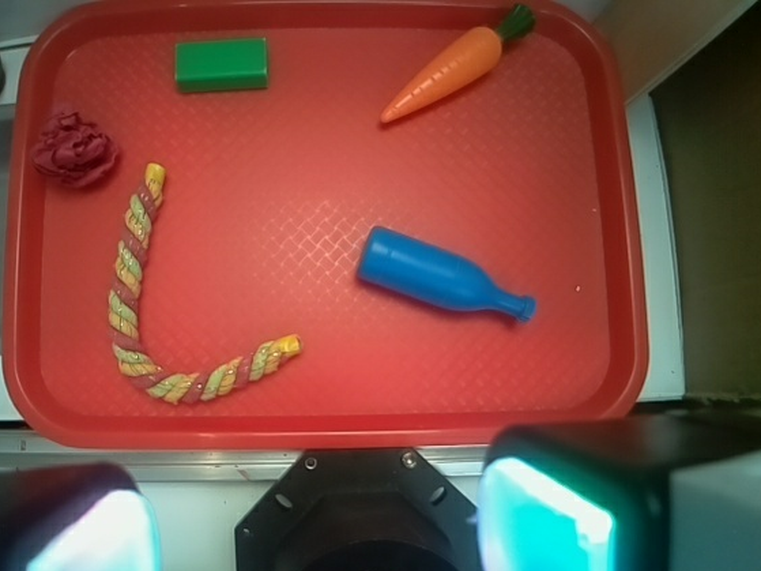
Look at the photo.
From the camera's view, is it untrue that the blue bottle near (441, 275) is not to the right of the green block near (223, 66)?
Yes

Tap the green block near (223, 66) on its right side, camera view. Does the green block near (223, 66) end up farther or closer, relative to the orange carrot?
Farther

